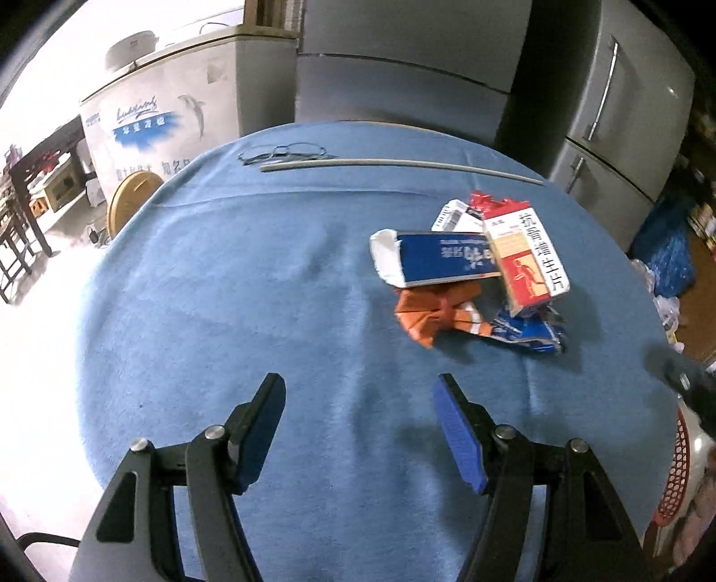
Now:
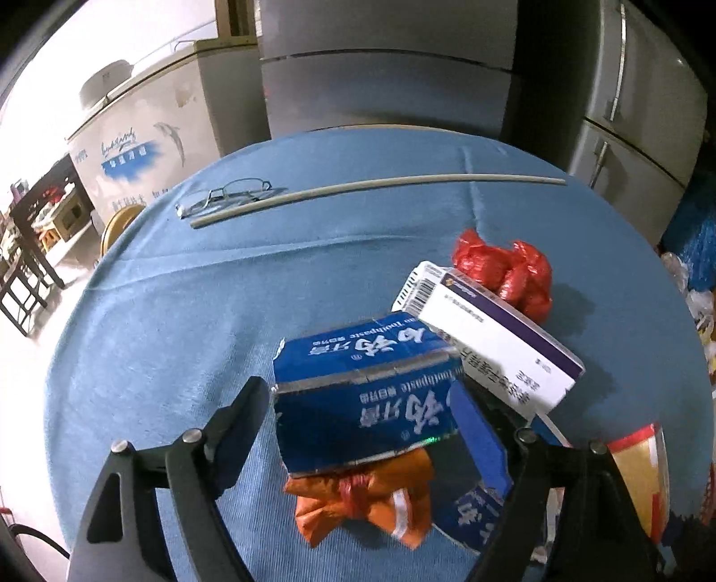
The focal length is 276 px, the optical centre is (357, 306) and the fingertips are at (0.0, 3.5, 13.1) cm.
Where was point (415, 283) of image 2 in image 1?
[448, 213]
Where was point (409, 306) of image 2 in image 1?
[446, 226]
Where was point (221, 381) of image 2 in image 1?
[320, 257]
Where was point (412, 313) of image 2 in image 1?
[447, 231]
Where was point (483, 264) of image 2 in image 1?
[490, 209]
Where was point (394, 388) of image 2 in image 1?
[457, 241]
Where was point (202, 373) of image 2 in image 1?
[299, 253]
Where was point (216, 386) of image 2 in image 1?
[316, 259]
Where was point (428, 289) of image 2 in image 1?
[458, 216]
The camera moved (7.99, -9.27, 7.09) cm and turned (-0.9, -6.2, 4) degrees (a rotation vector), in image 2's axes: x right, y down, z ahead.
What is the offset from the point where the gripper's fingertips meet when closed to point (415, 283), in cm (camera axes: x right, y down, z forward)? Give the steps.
In image 1: (448, 213)
Lens distortion: too large to triangulate
Estimated depth ≈ 16.4 cm
Right of the camera = (x − centre x) × depth / focal length = (415 − 357) × 16.4 / 276 = 3.4 cm
Down from the camera = (y − centre y) × depth / focal length = (283 − 306) × 16.4 / 276 = -1.4 cm
From the fingertips = (right, down, depth) − fingertips = (3.4, -1.4, 16.4) − (0.0, 3.5, 13.1) = (3.4, -4.9, 3.3) cm
Would the fingertips close on that exact spot? no
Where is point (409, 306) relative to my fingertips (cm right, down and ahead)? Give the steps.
In image 1: (446, 226)
Lens distortion: too large to triangulate
Estimated depth ≈ 17.6 cm
Right of the camera = (x − centre x) × depth / focal length = (409 − 357) × 17.6 / 276 = 3.3 cm
Down from the camera = (y − centre y) × depth / focal length = (306 − 306) × 17.6 / 276 = 0.0 cm
From the fingertips = (right, down, depth) − fingertips = (3.3, 0.0, 17.6) − (0.0, 3.5, 13.1) = (3.3, -3.5, 4.5) cm
Would the fingertips close on that exact spot? no
